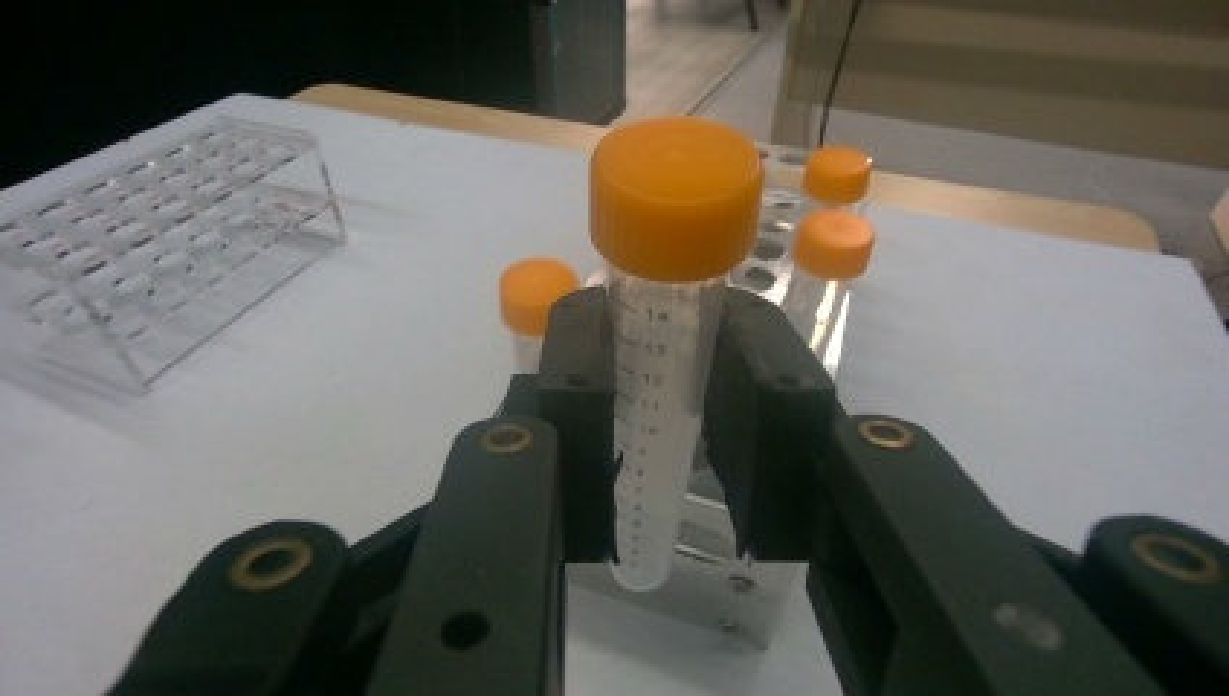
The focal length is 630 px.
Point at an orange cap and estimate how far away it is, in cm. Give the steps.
Position in the image: (540, 279)
Opposite edges: (508, 322), (555, 259)
Apparent size = √((555 - 508)² + (322 - 259)²) = 79 px
Real size ≈ 2.1 cm
Depth = focal length × real size / apparent size = 630 × 2.1 / 79 = 16.7 cm
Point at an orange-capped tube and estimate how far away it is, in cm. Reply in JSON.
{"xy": [676, 175], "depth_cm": 6.3}
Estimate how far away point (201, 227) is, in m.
0.358
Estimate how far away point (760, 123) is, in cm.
227.7
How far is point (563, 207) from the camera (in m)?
0.447
